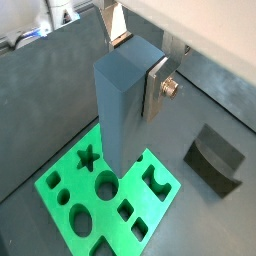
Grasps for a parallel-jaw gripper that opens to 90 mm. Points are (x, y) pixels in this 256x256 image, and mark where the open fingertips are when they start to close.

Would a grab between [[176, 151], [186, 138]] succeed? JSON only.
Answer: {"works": false, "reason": "misses"}

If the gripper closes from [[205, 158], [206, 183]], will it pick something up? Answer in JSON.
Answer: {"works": true}

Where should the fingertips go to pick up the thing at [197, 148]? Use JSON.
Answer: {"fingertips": [[193, 170], [205, 153]]}

